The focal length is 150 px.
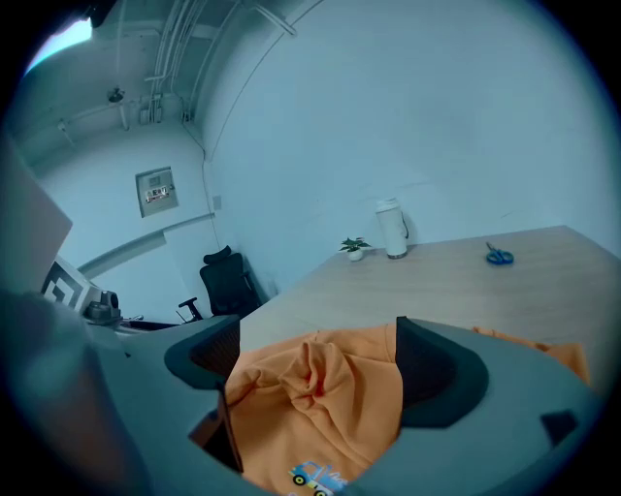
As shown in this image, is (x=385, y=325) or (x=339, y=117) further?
(x=339, y=117)

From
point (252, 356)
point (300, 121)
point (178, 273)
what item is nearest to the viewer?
point (252, 356)

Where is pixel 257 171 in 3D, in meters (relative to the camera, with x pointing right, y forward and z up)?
(-0.377, 0.937, 0.539)

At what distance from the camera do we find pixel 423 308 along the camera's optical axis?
21.8cm

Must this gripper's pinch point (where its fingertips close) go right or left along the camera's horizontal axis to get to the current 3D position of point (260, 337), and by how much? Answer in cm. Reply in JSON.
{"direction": "left", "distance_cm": 10.9}

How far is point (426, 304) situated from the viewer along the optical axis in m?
0.223

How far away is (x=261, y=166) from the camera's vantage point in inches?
35.06

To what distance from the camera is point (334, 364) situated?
0.170 m

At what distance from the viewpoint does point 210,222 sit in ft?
5.216

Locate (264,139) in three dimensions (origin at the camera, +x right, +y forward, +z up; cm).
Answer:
(-29.5, 78.5, 68.6)

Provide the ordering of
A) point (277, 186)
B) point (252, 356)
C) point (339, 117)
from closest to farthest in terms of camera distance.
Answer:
point (252, 356) < point (339, 117) < point (277, 186)

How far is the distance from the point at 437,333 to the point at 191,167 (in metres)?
2.318

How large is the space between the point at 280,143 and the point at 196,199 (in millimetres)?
1428

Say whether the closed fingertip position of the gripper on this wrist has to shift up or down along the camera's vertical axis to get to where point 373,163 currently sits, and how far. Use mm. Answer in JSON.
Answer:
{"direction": "up", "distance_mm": 373}

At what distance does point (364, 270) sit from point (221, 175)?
1.679m

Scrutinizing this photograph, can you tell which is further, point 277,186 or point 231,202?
point 231,202

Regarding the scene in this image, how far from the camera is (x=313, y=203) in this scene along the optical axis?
735mm

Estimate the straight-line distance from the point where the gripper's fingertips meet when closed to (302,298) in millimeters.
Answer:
324

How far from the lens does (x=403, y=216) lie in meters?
0.485

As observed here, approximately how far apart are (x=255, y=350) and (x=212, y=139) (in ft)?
6.684

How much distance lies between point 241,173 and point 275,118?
0.575 meters

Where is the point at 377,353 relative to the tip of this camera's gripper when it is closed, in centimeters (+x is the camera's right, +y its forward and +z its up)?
(9.8, 5.8, -9.0)

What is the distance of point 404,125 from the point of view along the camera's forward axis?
0.359 m

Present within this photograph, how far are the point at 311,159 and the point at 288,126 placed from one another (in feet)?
0.823

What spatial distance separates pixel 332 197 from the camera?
652 mm

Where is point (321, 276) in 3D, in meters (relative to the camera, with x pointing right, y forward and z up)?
(0.038, 0.527, -0.104)
